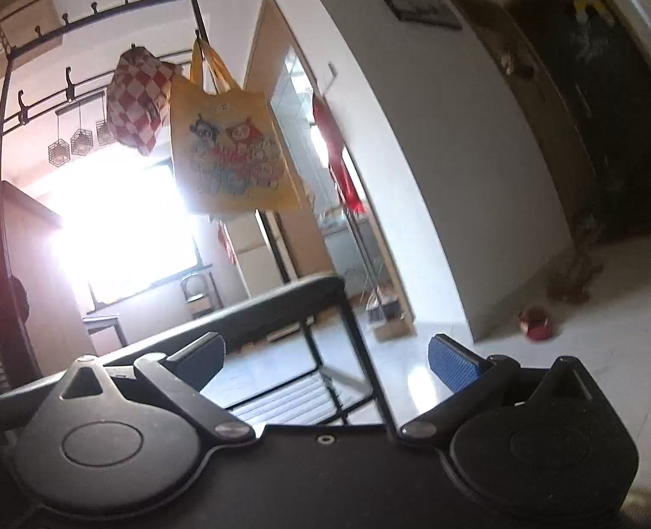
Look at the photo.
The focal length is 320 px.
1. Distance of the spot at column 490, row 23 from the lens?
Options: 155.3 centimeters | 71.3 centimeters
155.3 centimeters
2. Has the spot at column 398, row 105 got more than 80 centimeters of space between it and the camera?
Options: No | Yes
Yes
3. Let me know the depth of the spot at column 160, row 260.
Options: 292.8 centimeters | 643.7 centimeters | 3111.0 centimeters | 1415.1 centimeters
292.8 centimeters
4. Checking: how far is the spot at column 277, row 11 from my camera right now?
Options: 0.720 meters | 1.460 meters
1.460 meters
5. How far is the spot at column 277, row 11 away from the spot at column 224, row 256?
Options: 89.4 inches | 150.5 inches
89.4 inches
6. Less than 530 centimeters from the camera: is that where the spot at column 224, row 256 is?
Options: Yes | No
Yes
